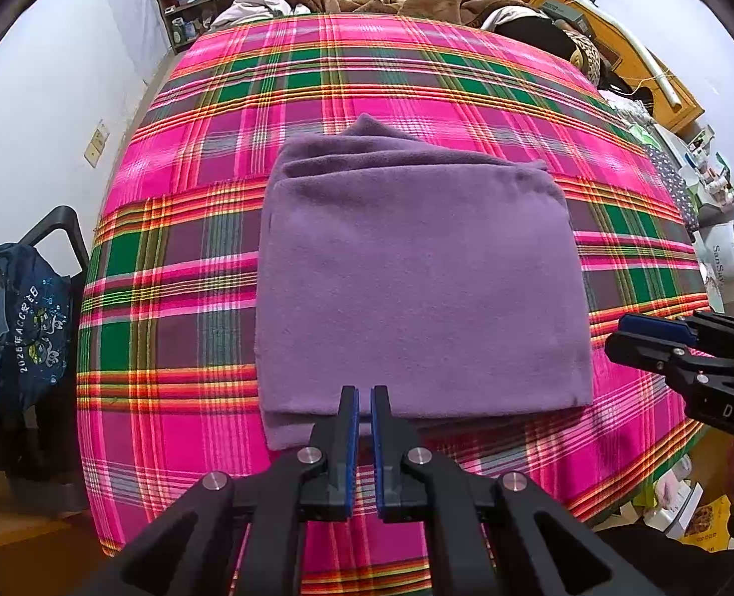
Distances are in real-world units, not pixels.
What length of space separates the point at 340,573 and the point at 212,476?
5.97 inches

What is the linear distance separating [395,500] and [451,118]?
12.44 inches

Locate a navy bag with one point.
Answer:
(30,313)

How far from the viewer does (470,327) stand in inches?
6.74

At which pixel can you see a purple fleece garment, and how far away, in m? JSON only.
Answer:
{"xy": [419, 274], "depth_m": 0.178}

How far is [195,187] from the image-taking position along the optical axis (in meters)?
0.216

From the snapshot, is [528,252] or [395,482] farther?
[528,252]

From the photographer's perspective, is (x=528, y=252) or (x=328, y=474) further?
(x=528, y=252)

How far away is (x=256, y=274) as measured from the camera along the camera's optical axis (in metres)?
0.196

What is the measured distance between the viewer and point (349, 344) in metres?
0.167

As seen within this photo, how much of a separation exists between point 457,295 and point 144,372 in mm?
216

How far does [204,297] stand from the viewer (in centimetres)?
18.8

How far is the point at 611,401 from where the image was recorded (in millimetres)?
183

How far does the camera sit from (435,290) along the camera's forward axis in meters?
0.177

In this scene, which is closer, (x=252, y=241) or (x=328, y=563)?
(x=328, y=563)

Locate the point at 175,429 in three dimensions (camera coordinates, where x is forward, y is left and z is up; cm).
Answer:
(15.8, 12.6, -8.5)

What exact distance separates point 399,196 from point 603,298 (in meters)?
0.202

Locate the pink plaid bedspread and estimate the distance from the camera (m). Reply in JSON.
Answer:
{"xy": [179, 274], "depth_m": 0.192}

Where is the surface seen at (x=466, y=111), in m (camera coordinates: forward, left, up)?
(0.272, -0.105, 0.200)

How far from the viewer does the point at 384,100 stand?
10.44 inches
